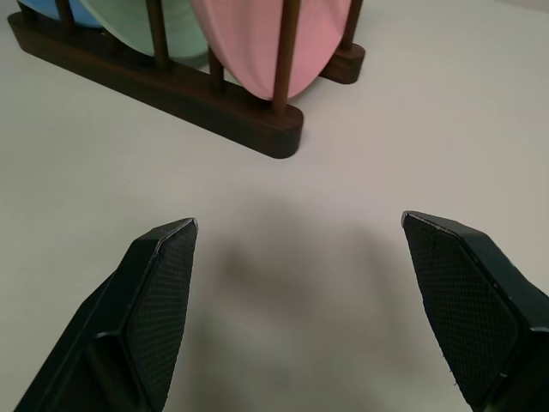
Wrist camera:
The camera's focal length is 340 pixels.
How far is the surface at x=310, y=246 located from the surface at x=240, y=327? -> 44 mm
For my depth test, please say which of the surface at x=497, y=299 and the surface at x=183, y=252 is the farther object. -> The surface at x=183, y=252
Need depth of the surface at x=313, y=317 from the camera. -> 121 mm
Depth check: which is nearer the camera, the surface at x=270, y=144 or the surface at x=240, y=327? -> The surface at x=240, y=327
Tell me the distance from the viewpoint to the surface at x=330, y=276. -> 132 mm
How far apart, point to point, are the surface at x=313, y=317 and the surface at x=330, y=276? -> 18 mm
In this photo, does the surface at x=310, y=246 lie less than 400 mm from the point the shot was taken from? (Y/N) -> Y
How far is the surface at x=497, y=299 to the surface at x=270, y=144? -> 129 mm
